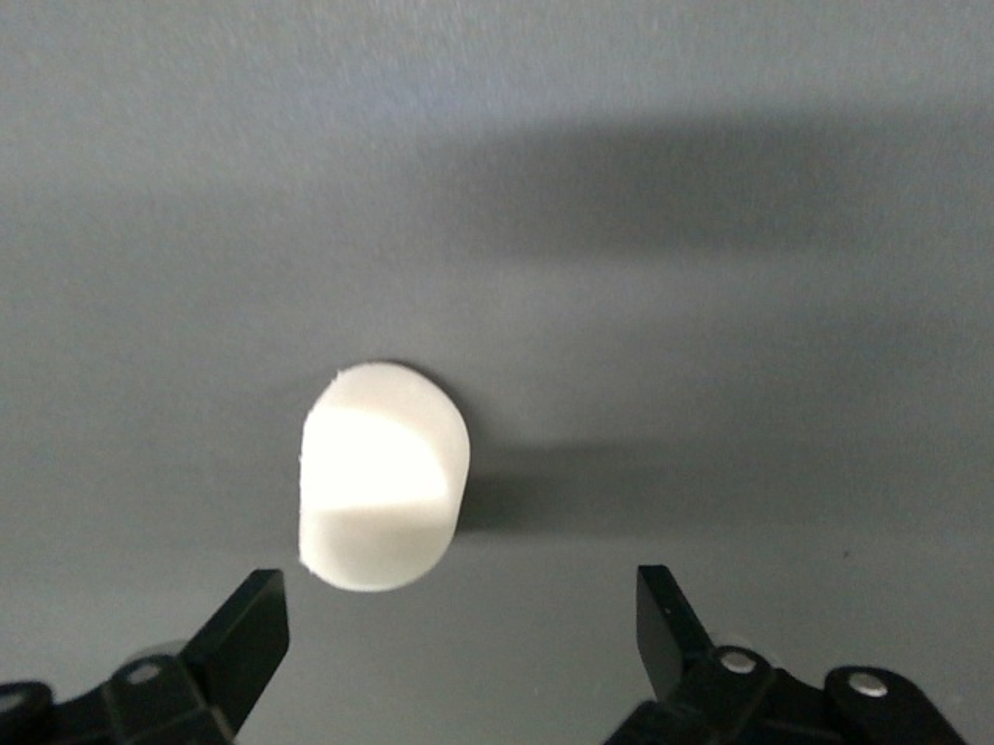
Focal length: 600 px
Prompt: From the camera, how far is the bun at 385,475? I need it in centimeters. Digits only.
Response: 15.8

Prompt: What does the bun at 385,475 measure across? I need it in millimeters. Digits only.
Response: 45

